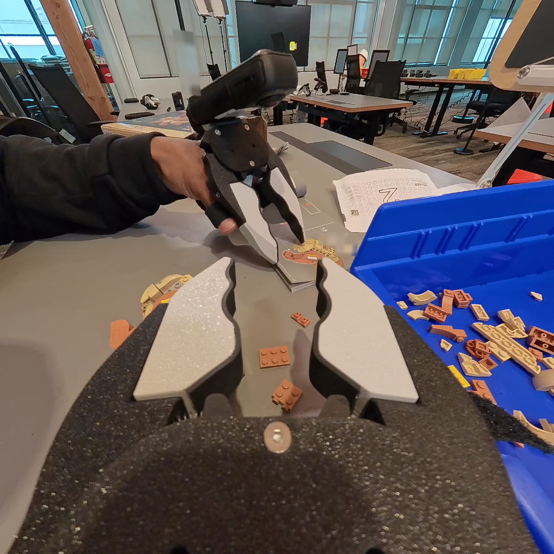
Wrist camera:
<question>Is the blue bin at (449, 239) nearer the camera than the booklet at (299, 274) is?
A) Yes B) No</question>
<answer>A</answer>
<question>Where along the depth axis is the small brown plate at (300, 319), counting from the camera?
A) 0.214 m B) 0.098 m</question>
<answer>A</answer>
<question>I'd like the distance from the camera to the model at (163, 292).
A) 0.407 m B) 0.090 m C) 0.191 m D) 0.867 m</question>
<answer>C</answer>
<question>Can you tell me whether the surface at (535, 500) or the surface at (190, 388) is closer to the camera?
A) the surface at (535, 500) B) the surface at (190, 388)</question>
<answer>B</answer>
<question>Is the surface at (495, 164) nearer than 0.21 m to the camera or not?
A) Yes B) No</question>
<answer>B</answer>
